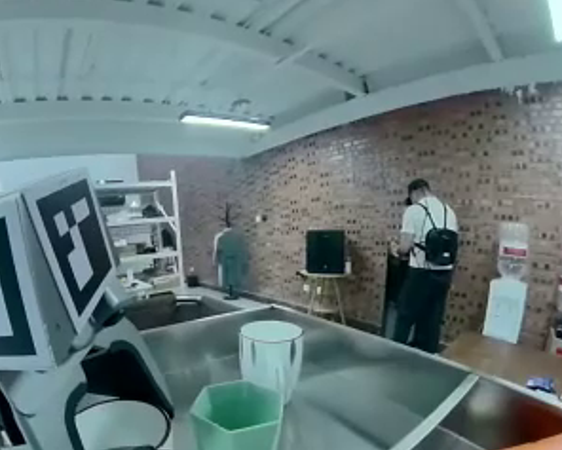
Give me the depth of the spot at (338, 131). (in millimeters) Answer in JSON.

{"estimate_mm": 3794}

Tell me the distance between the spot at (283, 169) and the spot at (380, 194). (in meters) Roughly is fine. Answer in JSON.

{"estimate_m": 1.49}

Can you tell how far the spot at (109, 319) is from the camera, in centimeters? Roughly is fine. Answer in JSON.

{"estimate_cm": 14}

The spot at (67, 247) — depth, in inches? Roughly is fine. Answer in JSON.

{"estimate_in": 4}

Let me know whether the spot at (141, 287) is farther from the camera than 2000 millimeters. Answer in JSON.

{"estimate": true}

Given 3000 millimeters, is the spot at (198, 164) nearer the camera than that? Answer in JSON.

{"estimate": false}

